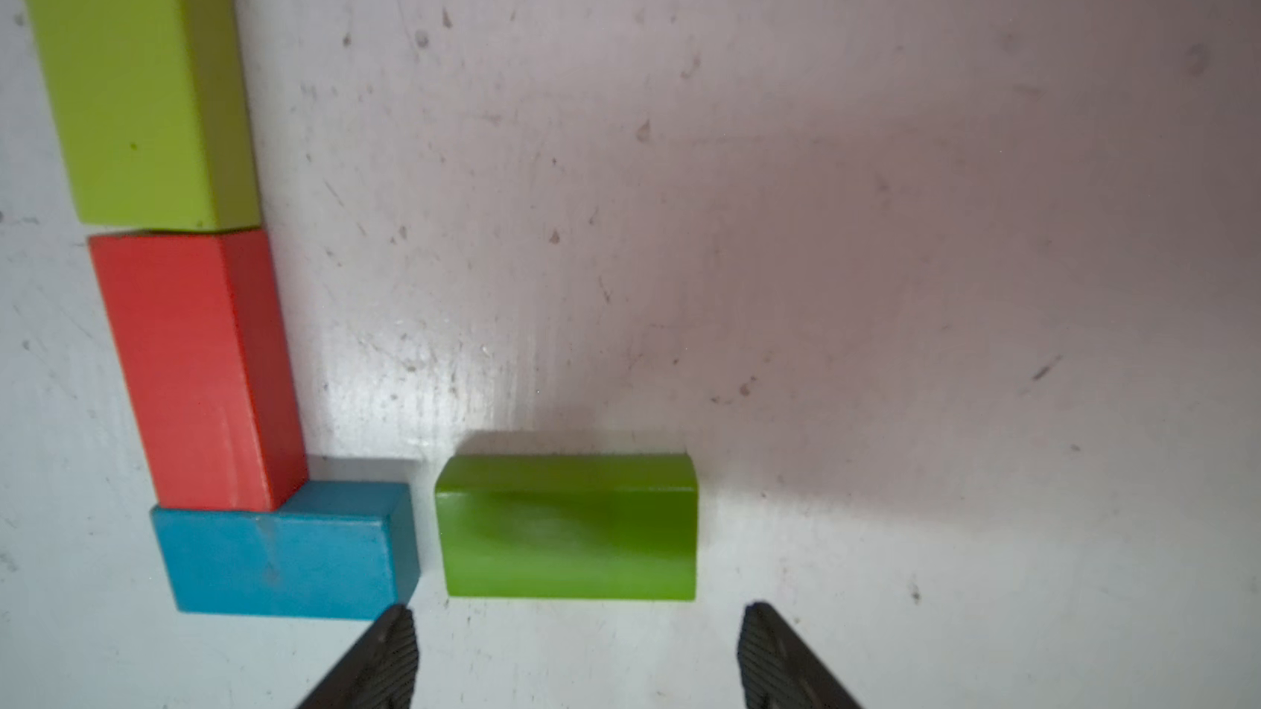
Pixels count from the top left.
**Guess the length of the small dark-green wooden block seen at column 565, row 527.**
5.9 centimetres

**What's the real length of the blue wooden block seen at column 278, row 558, longest dimension?**
6.2 centimetres

**Tell me how far into the scene the white worktop sits, measured from the camera.**
10.5 centimetres

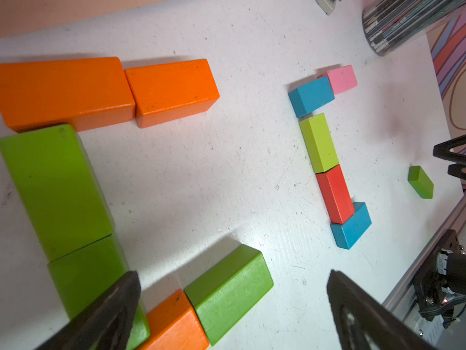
**Guess the length of the green block seen at column 229, row 291.**
5.9 centimetres

**Tell me how far into the scene the green block seen at column 229, row 291 sits, measured from the camera.**
13.5 centimetres

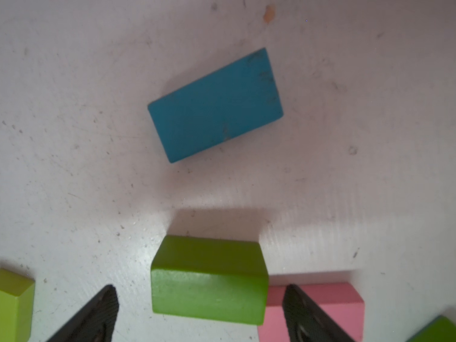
**Guess the length of the blue block seen at column 216, row 105.**
6.0 centimetres

**Tell me how far into the scene the blue block seen at column 216, row 105 sits, measured from the camera.**
9.7 centimetres

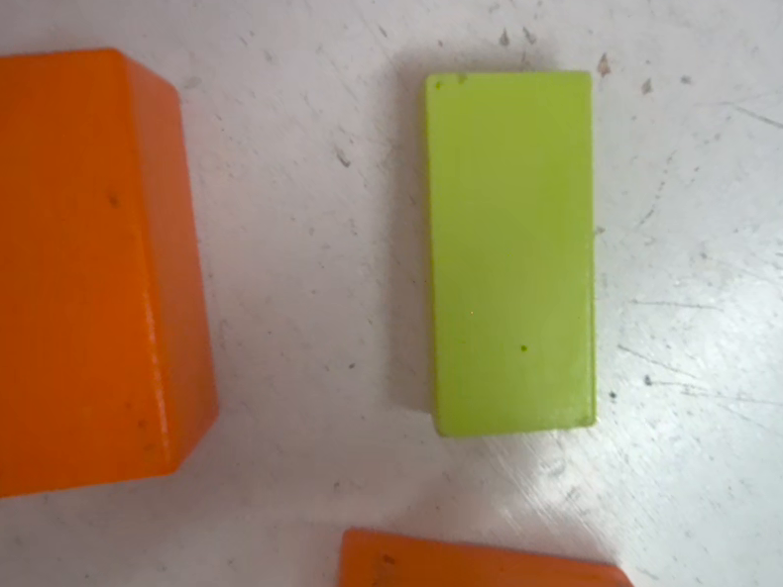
**Tell me how far into the scene the lime block sits, measured from the camera.**
11.7 centimetres

